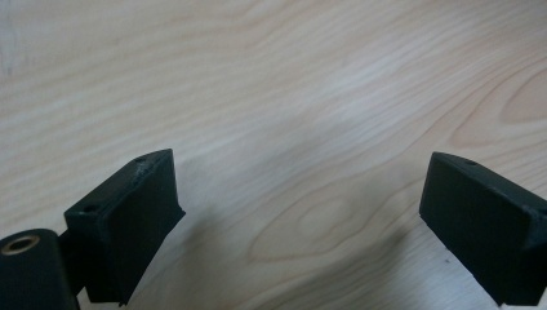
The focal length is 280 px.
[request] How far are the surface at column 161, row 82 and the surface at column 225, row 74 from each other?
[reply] 0.032 meters.
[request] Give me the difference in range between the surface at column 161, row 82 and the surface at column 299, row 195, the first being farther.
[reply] 0.026 meters.
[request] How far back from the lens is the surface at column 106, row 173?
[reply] 0.118 meters.
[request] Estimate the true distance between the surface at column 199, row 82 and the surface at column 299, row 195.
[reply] 0.075 meters.
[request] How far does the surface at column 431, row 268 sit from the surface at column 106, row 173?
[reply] 0.133 meters.
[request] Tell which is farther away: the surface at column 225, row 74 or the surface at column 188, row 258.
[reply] The surface at column 225, row 74.
